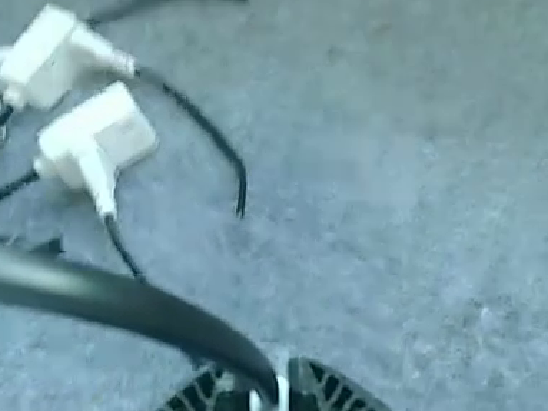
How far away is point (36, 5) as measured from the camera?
0.41 metres

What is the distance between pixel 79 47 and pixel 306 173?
0.494ft

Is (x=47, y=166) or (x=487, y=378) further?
(x=47, y=166)

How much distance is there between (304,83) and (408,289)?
0.12 m

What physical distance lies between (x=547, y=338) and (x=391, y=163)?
0.10 metres

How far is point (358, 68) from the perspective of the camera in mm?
316

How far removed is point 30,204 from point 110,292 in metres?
0.27

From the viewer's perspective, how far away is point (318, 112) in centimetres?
30.7

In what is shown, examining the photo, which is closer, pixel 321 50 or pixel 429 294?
pixel 429 294

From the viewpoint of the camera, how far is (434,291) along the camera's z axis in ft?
0.80

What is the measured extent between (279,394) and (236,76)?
9.37 inches

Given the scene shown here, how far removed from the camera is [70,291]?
0.07m

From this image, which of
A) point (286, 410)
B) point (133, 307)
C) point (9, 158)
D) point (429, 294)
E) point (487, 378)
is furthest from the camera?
point (9, 158)

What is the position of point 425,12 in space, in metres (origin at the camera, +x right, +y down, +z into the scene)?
(0.075, -0.096, 0.324)

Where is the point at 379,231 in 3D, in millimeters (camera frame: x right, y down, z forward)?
(44, 11, 265)

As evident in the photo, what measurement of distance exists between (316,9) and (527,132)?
13.3 centimetres

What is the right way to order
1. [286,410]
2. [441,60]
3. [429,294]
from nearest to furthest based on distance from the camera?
[286,410] < [429,294] < [441,60]

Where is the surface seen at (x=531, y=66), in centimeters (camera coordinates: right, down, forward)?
(11.6, -6.2, 28.9)

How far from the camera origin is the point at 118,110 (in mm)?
307

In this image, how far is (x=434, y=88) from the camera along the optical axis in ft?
0.97

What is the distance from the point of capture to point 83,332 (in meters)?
0.28

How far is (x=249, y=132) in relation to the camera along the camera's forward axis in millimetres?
312

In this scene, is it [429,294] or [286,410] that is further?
[429,294]
